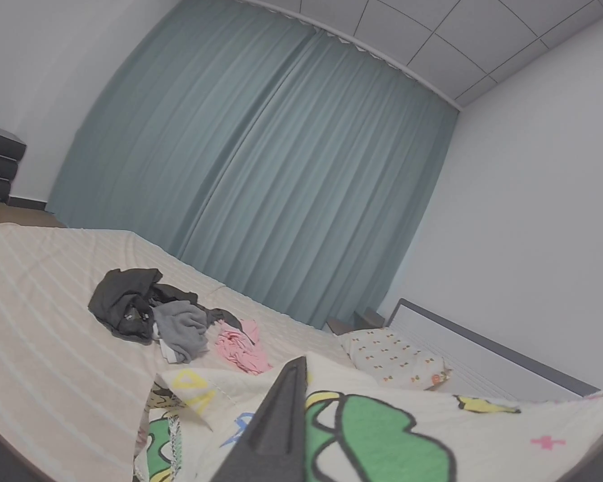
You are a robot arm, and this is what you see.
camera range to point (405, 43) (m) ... 1.62
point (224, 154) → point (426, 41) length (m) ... 2.02
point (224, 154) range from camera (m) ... 1.78
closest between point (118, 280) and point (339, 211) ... point (118, 280)
